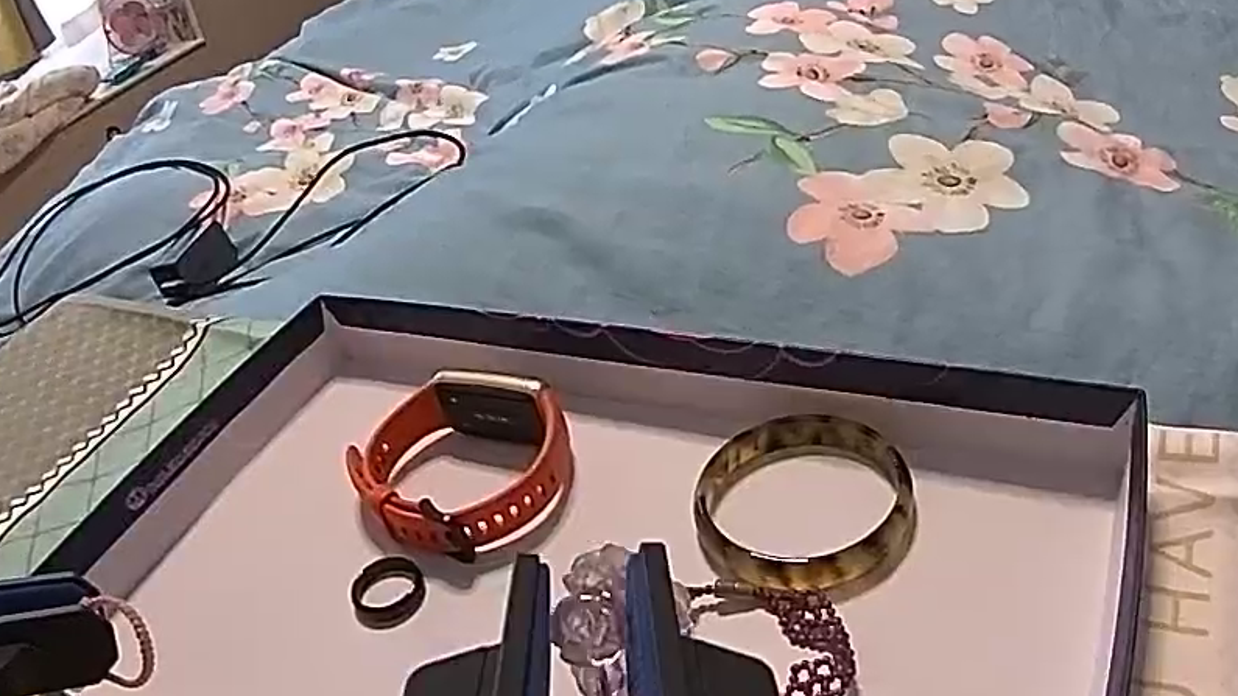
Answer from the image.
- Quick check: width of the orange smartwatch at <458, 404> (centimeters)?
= 6.7
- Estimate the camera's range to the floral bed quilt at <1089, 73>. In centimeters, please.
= 66.3
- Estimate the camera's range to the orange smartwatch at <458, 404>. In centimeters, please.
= 31.7
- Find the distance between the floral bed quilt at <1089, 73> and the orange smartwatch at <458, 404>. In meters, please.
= 0.612
